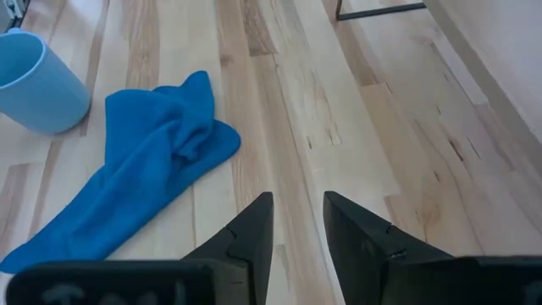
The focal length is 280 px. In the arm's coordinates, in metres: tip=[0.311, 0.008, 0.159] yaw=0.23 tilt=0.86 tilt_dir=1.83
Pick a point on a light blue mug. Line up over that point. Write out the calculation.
Light blue mug: at (44, 93)
Spot straight below the gripper: (288, 261)
Offset right in the picture ≈ -0.262 m
Offset up in the picture ≈ 0.161 m
Picture right, in the arm's axes = (cos(yaw), sin(yaw)) = (cos(0.23), sin(0.23)) = (0.974, 0.228)
Picture up, in the arm's axes = (-sin(yaw), cos(yaw)) = (-0.228, 0.974)
Move = offset right * picture right + offset up * picture up = -0.262 * (0.974, 0.228) + 0.161 * (-0.228, 0.974) = (-0.292, 0.097) m
Target = tip + move = (0.311, 0.008) + (-0.292, 0.097) = (0.019, 0.105) m
Length of the move = sqrt((-0.292)^2 + 0.097^2) = 0.308 m
Lined up already (within 0.02 m)? 0.308 >= 0.02, so no
